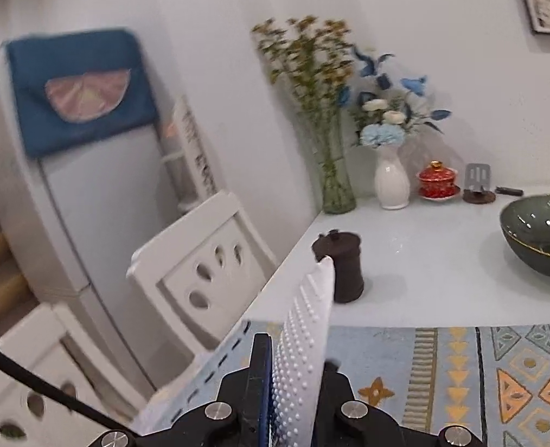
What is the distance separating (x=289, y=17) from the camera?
0.81 meters

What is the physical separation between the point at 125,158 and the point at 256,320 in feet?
2.55

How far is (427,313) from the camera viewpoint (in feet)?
1.43

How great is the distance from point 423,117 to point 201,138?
59.2 cm

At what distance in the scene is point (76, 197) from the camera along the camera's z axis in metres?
0.87

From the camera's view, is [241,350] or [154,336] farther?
[154,336]

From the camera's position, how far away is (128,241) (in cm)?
101.6

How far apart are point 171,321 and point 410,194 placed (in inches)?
27.20

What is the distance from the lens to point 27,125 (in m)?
0.70

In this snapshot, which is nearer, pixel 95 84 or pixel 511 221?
pixel 511 221

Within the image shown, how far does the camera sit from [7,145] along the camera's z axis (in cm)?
69.3

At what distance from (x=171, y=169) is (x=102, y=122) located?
0.32 metres

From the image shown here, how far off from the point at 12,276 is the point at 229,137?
3.731 ft

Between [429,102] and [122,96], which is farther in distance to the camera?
[122,96]

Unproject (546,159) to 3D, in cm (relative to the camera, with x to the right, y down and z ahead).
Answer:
(73.5, -20.0, 67.9)

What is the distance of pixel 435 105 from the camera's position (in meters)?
0.77

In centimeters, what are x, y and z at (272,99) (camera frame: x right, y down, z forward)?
(-0.7, -30.3, 77.9)

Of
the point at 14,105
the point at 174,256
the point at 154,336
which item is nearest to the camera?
the point at 174,256

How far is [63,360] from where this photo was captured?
0.43 metres

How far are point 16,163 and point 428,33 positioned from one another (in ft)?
3.73

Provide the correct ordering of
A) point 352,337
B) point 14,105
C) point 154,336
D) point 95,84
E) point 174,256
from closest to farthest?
point 352,337 < point 174,256 < point 14,105 < point 95,84 < point 154,336

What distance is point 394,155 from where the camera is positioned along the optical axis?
2.572 ft

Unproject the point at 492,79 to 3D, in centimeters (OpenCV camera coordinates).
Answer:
(55.2, -38.8, 67.1)
